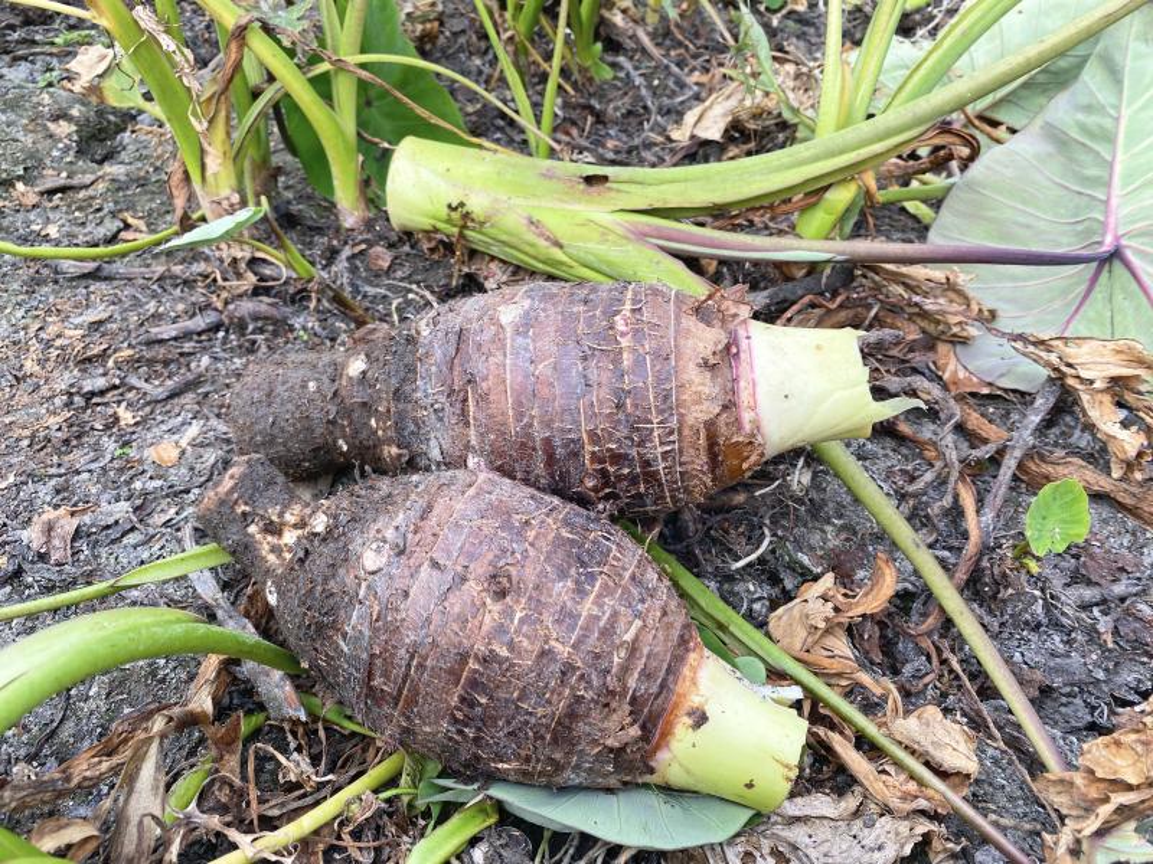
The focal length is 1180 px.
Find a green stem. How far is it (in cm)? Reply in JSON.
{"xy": [943, 595], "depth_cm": 48.6}
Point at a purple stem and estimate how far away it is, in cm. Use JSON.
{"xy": [838, 248], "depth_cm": 53.0}
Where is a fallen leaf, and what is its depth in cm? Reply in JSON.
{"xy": [830, 624], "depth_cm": 49.5}
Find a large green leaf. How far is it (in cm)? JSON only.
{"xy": [616, 812], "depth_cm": 43.5}
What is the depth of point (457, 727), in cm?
42.8
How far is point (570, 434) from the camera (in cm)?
48.0
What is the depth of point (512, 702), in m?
0.421
